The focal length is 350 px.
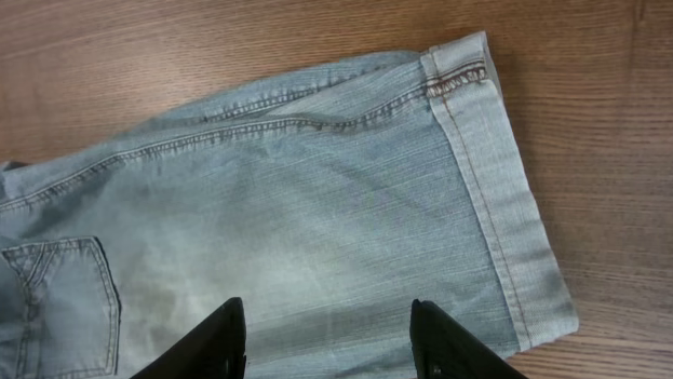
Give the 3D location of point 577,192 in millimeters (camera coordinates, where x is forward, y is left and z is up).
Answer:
(214, -148, -2)

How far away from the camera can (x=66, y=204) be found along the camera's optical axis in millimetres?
314

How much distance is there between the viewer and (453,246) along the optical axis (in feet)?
0.778

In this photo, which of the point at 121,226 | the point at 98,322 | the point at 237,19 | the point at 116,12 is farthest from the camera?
the point at 98,322

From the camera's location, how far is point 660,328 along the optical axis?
8.44 inches

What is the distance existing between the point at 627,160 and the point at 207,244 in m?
0.294

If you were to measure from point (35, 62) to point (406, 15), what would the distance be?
31.4cm

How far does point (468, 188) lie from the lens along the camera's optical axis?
0.751ft

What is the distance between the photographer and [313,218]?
25.8 centimetres

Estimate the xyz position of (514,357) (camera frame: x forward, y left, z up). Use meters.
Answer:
(0.239, -0.122, -0.116)

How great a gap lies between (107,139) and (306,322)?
0.735 ft

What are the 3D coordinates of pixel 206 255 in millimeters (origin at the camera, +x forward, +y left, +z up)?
(286, 106, -54)

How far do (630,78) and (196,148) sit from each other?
28.9cm

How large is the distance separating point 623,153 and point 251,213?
24.7 centimetres

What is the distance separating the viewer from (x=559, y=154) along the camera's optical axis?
21.3 centimetres

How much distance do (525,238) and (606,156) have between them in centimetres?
6.7

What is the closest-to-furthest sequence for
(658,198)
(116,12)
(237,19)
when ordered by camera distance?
1. (658,198)
2. (237,19)
3. (116,12)

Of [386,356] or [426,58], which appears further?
[386,356]

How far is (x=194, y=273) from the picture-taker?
29.1 cm

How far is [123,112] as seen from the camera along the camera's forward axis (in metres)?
0.284

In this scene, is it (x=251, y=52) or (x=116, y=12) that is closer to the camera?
(x=251, y=52)

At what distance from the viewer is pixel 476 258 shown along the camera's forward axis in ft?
0.769
